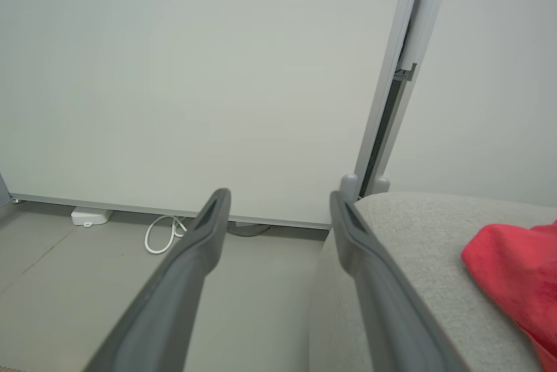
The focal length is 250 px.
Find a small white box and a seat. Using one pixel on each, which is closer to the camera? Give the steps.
Small white box: pixel (89, 215), depth ≈ 71.8 cm
Seat: pixel (418, 232), depth ≈ 27.1 cm
Compare the depths: 27.1 < 71.8
Answer: seat
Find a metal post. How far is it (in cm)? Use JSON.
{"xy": [380, 103], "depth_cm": 54.7}
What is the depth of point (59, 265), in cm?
59.4
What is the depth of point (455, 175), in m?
0.626
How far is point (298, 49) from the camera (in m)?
0.497
